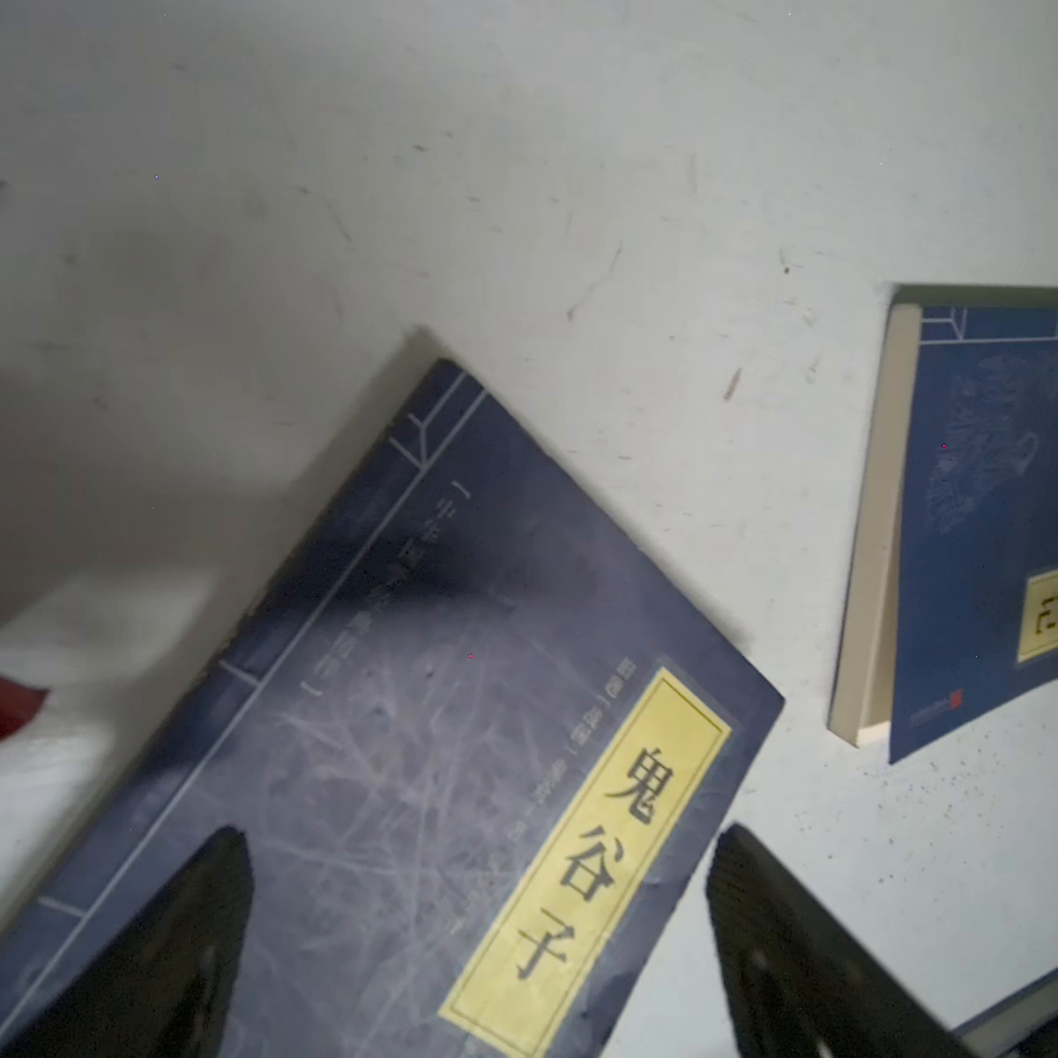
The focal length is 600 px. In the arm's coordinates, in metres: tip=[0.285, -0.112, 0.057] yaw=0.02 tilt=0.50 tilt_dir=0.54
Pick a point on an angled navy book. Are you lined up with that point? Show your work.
Angled navy book: at (413, 732)
Where the gripper would land: (404, 732)
Error right in the image ≈ 0.002 m
Error up in the image ≈ -0.001 m
Image right, in the arm's axes = (cos(yaw), sin(yaw)) = (cos(0.02), sin(0.02)) = (1.000, 0.020)
Image up, in the arm's axes = (-sin(yaw), cos(yaw)) = (-0.020, 1.000)
Move = error right * image right + error up * image up = 0.002 * (1.000, 0.020) + (-0.001) * (-0.020, 1.000) = (0.002, -0.001) m
New position = tip + move = (0.285, -0.112) + (0.002, -0.001) = (0.287, -0.113) m
Length of the move = sqrt(0.002^2 + (-0.001)^2) = 0.002 m
Lined up (within 0.02 m)? 0.002 < 0.02, so yes
